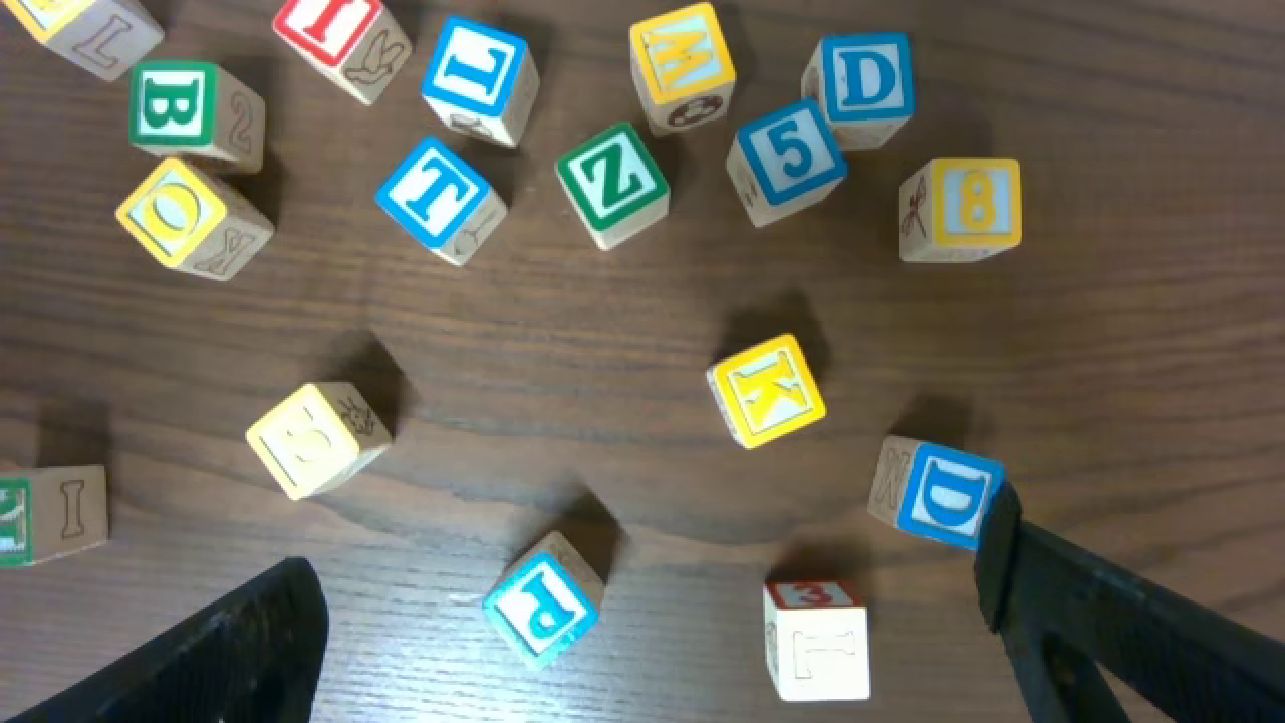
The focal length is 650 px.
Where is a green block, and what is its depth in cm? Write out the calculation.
Position in the image: (175, 83)
Edge pixels: (171, 145), (175, 60)
Apparent size = √((175 - 171)² + (145 - 60)²) = 85 px
Physical size ≈ 3.0 cm
Depth = focal length · physical size / apparent size = 650 · 3.0 / 85 = 22.9 cm
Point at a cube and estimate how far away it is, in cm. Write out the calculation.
Position in the image: (788, 167)
Edge pixels: (736, 185), (834, 139)
Apparent size = √((834 - 736)² + (185 - 139)²) = 108 px
Physical size ≈ 3.7 cm
Depth = focal length · physical size / apparent size = 650 · 3.7 / 108 = 22.3 cm
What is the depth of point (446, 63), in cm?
22.4
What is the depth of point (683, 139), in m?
0.253
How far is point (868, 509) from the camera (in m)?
0.245
